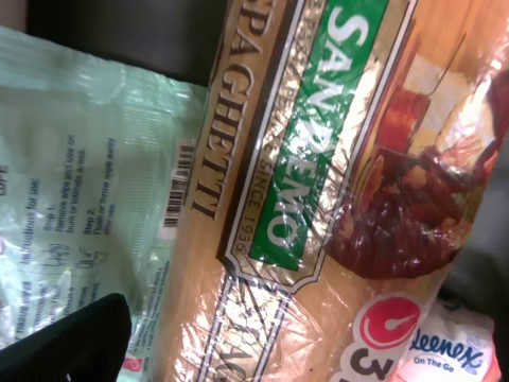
To avoid crossing, the arm entering from the image's right edge should take which object, the San Remo spaghetti pack at x=327, y=180 or the Kleenex tissue pack at x=449, y=345?
The Kleenex tissue pack.

In a mirror-image copy of this picture, where would the San Remo spaghetti pack at x=327, y=180 be relative to the pale green plastic packet at x=62, y=180: left or right?
Left.

Approaching the Kleenex tissue pack at x=449, y=345 to sweep it over to the pale green plastic packet at x=62, y=180: come at it from the left or right, in camera terms?
Right.

